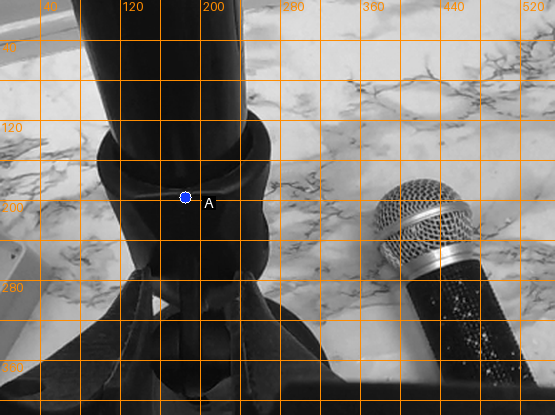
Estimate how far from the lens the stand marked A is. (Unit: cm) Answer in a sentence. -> From the viewpoint of this photo, the stand marked A is 12.3 centimeters away.
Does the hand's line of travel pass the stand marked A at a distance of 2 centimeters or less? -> no
